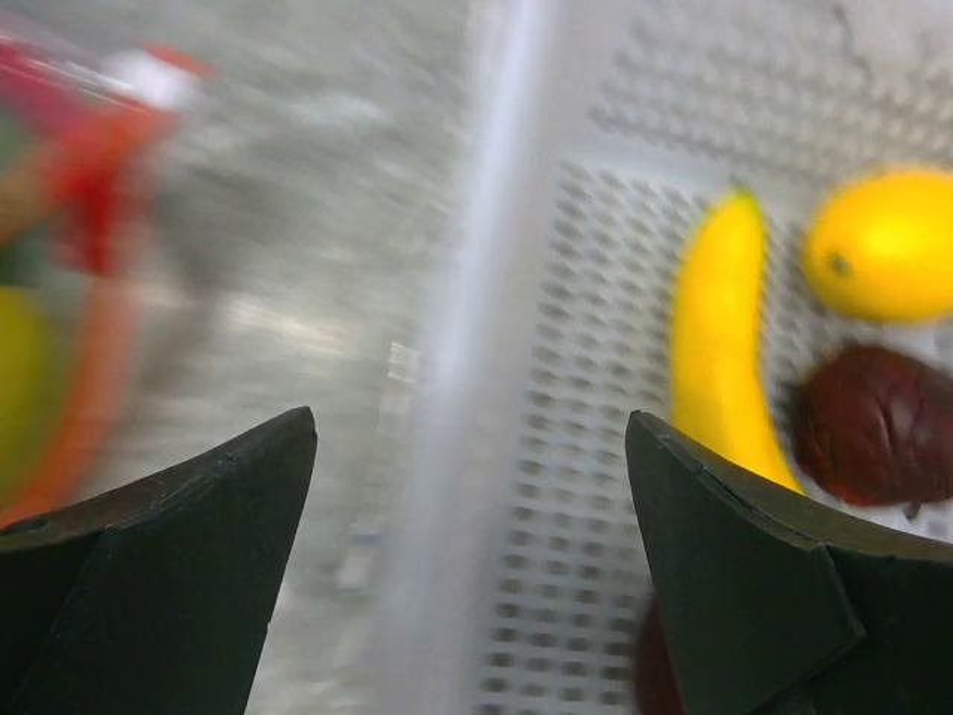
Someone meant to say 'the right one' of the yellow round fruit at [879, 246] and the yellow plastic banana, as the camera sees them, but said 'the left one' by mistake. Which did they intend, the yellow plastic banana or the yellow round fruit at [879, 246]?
The yellow round fruit.
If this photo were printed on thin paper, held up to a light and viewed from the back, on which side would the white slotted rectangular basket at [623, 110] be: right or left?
Left.
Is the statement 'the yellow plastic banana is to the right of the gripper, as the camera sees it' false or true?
True.
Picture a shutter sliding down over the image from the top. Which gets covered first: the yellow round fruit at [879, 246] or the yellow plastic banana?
The yellow round fruit.
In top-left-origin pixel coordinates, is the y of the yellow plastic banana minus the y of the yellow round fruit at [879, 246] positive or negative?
Positive.
